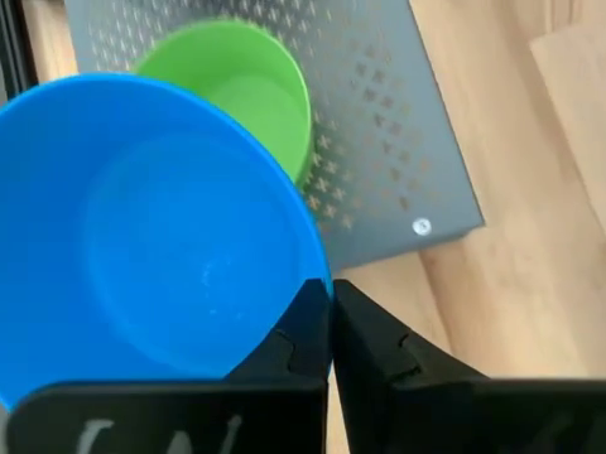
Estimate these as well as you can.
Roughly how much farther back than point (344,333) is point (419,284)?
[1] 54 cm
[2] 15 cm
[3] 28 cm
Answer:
3
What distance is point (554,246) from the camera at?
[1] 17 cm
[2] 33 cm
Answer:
2
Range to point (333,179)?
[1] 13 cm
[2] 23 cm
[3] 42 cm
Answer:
2
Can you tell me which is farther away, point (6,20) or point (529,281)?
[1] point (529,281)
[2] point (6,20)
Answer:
2
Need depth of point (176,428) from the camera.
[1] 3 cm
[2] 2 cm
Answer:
1
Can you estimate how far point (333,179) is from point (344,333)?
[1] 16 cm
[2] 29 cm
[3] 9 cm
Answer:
1
